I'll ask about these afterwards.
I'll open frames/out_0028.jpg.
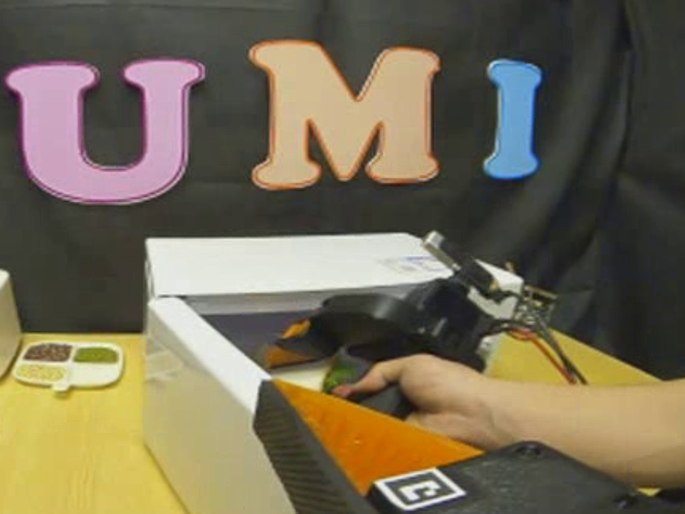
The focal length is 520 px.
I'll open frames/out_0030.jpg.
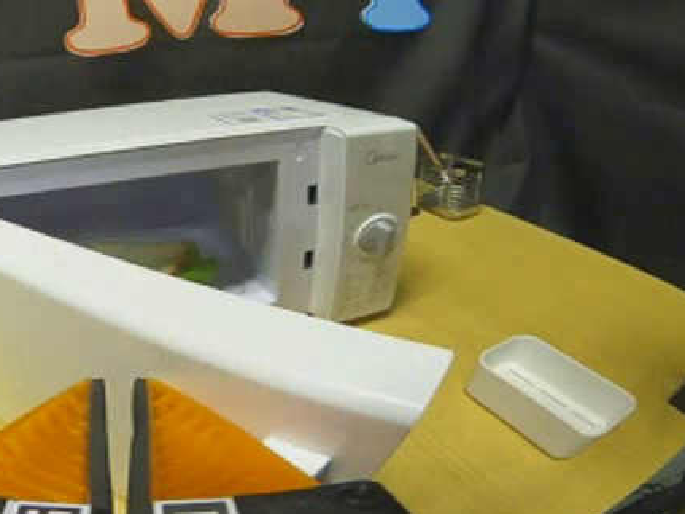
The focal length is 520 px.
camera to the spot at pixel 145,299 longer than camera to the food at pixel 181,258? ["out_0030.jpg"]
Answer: No
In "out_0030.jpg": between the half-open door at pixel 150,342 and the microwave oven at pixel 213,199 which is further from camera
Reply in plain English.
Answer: Ranking the half-open door at pixel 150,342 and the microwave oven at pixel 213,199 by depth, the farther comes out as the microwave oven.
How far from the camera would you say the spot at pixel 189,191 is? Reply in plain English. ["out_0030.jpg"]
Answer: The z-distance from the camera to the spot at pixel 189,191 is 20.5 inches.
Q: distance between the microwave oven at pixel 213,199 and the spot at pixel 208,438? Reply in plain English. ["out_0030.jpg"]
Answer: The straight-line distance between the microwave oven at pixel 213,199 and the spot at pixel 208,438 is 17.3 inches.
